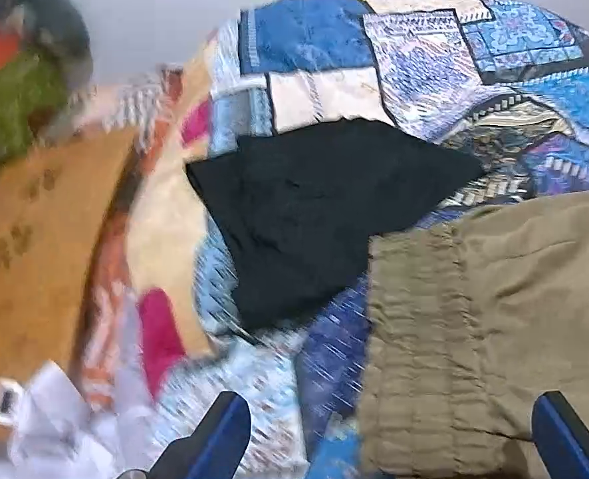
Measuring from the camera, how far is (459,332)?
0.171 metres

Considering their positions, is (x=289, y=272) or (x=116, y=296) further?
(x=116, y=296)

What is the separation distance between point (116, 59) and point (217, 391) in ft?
4.832

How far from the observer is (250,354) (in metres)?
0.310

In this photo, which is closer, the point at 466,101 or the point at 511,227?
the point at 511,227

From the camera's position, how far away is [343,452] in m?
0.173

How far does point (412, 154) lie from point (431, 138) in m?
0.078

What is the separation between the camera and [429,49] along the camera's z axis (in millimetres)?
594

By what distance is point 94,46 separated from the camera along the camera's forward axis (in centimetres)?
129.8

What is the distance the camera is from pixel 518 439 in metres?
0.118

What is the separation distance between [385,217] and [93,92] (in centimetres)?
84.2

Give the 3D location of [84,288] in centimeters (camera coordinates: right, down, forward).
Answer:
(-23.8, 4.5, 41.1)

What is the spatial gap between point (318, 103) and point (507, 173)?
0.317 m

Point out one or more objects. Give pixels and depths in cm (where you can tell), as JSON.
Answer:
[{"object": "wooden board", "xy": [14, 286]}, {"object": "black garment", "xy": [323, 213], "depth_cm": 39.6}, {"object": "patchwork bedspread", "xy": [456, 60], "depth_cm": 58.5}, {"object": "khaki pants", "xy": [582, 326], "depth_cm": 14.8}]

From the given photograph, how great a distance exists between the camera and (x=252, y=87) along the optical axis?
1.823 ft

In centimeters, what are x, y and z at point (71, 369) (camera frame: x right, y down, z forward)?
(-22.9, 11.6, 34.9)

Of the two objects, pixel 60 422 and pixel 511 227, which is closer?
pixel 511 227

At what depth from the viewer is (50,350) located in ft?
1.166
